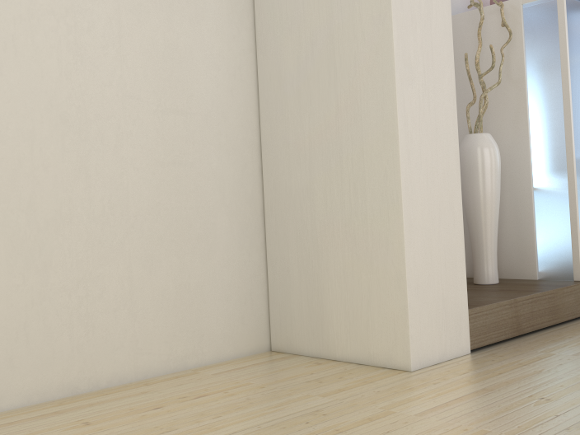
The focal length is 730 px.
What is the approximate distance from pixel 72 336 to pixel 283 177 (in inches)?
38.7

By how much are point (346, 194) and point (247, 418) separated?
3.09ft

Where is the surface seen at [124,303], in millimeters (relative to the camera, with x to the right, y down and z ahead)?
(-565, 294, 2551)

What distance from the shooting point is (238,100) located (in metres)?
2.91

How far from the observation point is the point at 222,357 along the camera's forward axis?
282 cm

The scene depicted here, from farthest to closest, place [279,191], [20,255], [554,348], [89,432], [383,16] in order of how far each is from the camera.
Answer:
[279,191]
[554,348]
[383,16]
[20,255]
[89,432]

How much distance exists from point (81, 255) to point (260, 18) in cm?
120

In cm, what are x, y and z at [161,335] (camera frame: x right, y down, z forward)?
(-45, 42, 265)

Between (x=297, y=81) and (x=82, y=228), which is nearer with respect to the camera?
(x=82, y=228)

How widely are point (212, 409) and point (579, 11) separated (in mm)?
2615

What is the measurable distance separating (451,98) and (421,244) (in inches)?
22.4

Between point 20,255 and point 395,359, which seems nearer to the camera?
point 20,255

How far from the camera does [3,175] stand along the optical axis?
7.50 feet

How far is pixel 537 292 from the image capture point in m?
3.07

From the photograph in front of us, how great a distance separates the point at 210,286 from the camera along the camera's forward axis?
2.79 meters

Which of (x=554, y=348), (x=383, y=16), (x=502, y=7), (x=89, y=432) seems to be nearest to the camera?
(x=89, y=432)

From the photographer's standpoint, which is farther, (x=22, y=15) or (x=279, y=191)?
(x=279, y=191)

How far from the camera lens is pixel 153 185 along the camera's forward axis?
2.64 meters

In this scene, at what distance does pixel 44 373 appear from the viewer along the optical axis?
236cm

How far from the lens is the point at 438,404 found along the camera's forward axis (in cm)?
204

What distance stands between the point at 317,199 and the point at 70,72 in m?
0.97

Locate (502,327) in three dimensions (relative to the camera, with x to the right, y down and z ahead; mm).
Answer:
(834, 431, 2837)

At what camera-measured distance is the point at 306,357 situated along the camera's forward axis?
2808 millimetres
